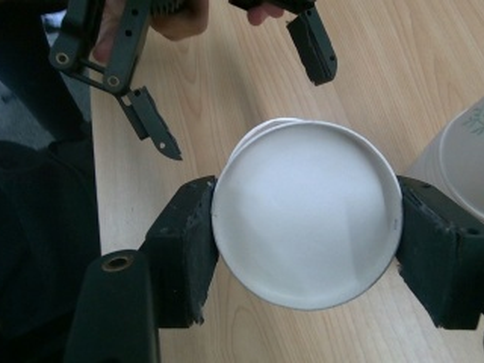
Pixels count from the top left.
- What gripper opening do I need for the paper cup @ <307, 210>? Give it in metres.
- About 0.052 metres, judging by the image.
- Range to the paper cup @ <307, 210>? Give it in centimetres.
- Its depth is about 9.2 centimetres.
